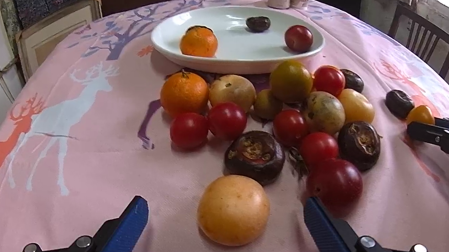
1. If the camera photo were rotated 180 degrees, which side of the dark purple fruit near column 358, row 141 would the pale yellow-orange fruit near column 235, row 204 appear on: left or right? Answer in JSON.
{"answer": "right"}
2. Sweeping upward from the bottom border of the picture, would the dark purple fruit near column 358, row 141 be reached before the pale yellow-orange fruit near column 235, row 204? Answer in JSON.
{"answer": "no"}
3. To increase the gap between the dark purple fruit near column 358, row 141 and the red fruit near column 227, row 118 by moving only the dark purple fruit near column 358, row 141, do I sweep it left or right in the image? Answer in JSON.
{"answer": "right"}
